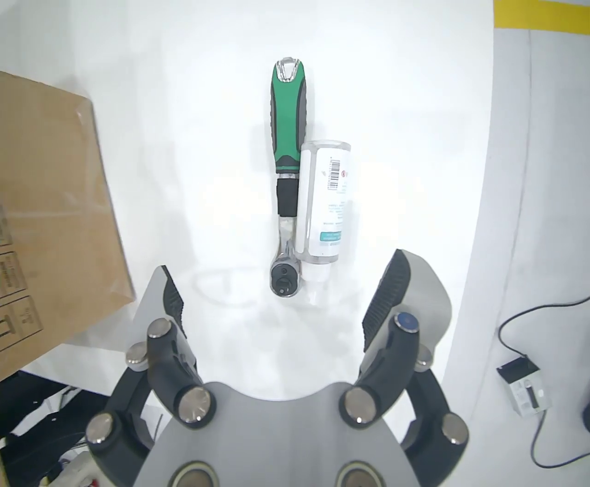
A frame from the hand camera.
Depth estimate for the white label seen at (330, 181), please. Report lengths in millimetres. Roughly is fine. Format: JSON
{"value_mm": 164}
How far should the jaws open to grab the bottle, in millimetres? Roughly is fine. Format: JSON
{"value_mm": 37}
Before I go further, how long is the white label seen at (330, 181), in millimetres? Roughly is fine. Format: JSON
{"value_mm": 84}
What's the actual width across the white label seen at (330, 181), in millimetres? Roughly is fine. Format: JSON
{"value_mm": 27}
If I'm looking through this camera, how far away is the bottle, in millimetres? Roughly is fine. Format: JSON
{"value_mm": 160}
